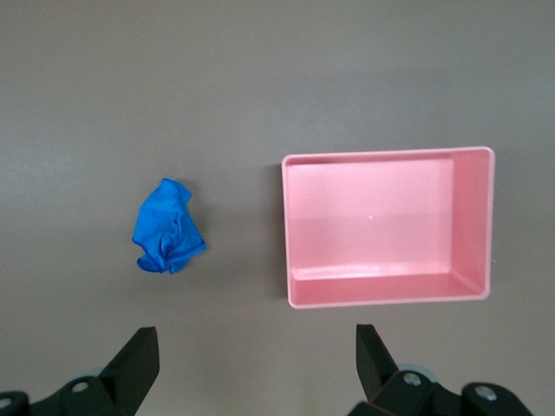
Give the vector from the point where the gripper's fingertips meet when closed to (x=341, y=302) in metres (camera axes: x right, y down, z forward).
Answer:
(0.110, 0.089, 0.373)

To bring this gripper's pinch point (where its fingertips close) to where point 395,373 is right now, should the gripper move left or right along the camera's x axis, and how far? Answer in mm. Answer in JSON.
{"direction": "right", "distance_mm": 50}

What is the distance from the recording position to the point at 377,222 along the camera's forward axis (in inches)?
24.01

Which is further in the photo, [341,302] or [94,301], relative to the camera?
[94,301]

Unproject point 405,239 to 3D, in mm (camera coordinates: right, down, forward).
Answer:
(231, 56, 615)

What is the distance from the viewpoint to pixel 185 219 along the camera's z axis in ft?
1.911

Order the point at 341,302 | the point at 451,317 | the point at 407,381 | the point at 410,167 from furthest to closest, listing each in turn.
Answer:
the point at 451,317, the point at 410,167, the point at 341,302, the point at 407,381

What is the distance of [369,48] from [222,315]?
0.547 metres

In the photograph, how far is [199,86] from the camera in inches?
22.66

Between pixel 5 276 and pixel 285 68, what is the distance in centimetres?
64.1

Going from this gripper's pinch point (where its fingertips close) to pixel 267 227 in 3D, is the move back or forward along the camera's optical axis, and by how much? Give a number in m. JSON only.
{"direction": "forward", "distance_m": 0.447}

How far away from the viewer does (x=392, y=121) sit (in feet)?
1.916

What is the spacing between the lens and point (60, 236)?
0.613 meters

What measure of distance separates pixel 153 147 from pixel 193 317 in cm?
32.4

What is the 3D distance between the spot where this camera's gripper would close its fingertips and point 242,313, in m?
0.495

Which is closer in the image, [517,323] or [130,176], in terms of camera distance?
[130,176]

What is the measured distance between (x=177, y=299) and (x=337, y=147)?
1.339ft

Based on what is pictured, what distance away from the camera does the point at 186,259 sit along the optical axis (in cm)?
59.0

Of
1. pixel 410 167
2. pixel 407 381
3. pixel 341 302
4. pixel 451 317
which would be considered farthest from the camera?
pixel 451 317

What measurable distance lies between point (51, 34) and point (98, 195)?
0.920 feet

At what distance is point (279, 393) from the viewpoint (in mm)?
659

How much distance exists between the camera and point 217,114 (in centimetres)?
58.3

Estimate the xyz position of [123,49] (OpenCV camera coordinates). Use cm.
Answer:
(-26.6, -27.2, 56.6)

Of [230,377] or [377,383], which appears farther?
[230,377]

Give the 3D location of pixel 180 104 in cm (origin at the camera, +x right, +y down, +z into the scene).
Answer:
(-17.1, -18.2, 58.0)

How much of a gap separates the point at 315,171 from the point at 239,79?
0.672 ft

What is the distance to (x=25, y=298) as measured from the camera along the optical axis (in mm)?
629
